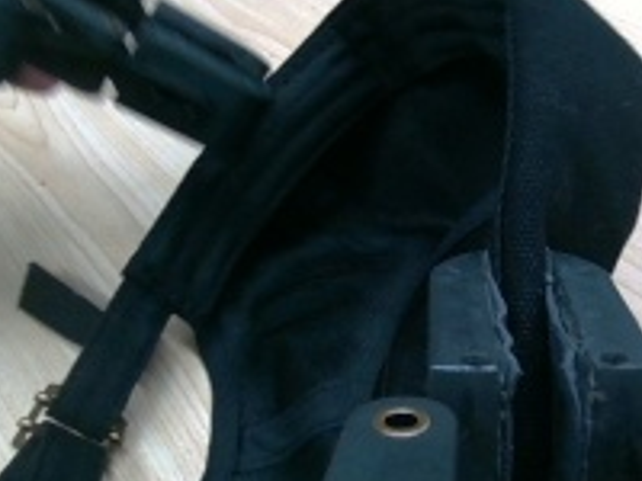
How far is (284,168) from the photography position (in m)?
0.226

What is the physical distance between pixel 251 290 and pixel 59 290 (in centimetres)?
7.4

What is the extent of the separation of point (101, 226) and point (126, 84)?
99 millimetres

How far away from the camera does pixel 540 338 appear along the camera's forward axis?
0.089 metres

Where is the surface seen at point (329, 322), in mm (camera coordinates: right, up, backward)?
(3, -25, -217)

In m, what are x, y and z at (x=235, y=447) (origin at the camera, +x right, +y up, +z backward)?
(-0.023, -0.058, -0.200)

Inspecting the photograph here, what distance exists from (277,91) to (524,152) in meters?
0.132

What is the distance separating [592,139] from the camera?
11.7 cm

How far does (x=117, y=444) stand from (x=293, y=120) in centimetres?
10.9

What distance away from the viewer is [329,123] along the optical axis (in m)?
0.219

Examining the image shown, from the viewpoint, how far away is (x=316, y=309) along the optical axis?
0.728 ft

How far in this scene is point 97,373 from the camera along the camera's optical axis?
21.9 centimetres

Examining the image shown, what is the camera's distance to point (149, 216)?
28.9cm

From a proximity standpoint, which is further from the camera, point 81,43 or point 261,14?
point 261,14

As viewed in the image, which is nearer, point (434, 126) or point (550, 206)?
point (550, 206)

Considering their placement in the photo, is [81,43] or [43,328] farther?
[43,328]

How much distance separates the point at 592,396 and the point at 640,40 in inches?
13.65

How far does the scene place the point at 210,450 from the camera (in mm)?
202

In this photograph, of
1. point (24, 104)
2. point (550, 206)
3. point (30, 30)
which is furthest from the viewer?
point (24, 104)

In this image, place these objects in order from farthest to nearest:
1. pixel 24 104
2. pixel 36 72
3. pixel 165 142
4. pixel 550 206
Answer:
pixel 24 104 → pixel 165 142 → pixel 36 72 → pixel 550 206

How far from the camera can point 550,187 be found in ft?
0.349

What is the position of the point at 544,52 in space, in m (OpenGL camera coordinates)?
(0.037, 0.031, -0.112)
